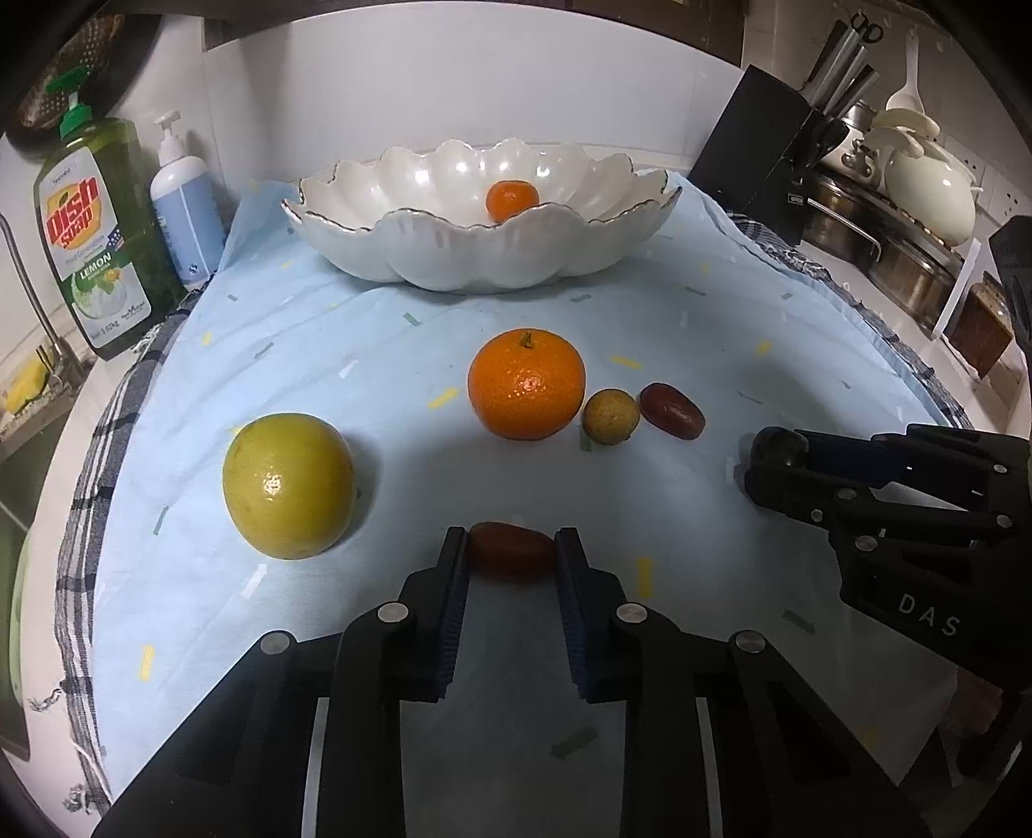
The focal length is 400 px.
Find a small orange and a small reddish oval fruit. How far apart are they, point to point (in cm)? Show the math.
Small orange: pixel (512, 199), depth ≈ 28.0 cm
Small reddish oval fruit: pixel (512, 548), depth ≈ 11.6 cm
Offset in the image plane ≈ 22.7 cm
Depth offset = 28.0 - 11.6 = 16.4 cm
Distance = sqrt(offset in the image plane^2 + depth offset^2) = sqrt(22.7^2 + 16.4^2) = 28.0 cm
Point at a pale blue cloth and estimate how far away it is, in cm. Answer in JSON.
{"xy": [710, 321], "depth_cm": 22.2}
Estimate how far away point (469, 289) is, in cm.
21.9
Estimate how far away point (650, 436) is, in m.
0.162
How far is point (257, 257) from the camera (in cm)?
28.7
